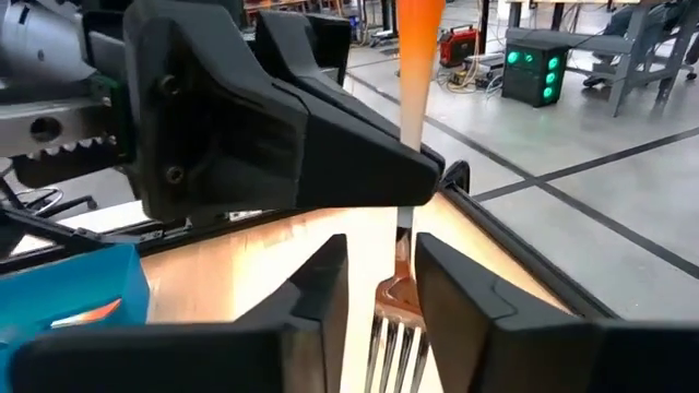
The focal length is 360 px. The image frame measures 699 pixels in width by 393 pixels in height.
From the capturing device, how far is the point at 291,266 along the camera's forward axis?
473 mm

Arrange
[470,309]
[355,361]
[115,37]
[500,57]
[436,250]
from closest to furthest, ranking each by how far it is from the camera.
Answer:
[470,309]
[436,250]
[115,37]
[355,361]
[500,57]

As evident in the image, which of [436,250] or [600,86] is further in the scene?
[600,86]

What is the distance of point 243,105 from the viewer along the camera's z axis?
4.00 inches

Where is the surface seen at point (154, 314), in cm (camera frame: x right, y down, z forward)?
(-23.1, 14.1, 42.6)

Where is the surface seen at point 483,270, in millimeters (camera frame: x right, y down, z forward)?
(30, 16, 79)

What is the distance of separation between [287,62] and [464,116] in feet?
11.274

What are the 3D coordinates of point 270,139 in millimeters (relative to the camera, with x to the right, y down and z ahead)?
(-23, -17, 107)

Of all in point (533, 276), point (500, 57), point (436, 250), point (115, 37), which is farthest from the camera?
point (500, 57)

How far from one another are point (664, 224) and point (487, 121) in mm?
1634

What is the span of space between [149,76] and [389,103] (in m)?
3.648

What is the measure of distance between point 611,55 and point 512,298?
3.907 metres

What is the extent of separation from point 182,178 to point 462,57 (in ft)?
16.024

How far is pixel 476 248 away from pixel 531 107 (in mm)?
3353

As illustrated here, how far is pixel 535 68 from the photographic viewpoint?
323.9cm

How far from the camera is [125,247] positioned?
438 millimetres

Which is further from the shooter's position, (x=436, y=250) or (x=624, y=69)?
(x=624, y=69)

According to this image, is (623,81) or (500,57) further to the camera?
(500,57)

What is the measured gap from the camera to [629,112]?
2923 millimetres

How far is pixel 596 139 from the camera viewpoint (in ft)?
8.489

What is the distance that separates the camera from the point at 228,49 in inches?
3.96

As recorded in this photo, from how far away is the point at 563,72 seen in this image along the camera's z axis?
127.90 inches

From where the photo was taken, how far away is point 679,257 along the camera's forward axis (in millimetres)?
1509
